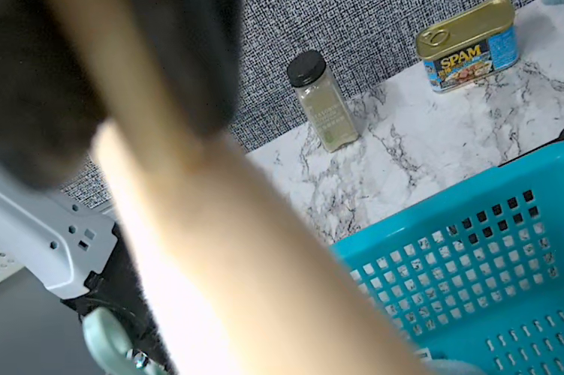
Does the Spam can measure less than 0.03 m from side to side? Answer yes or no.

No

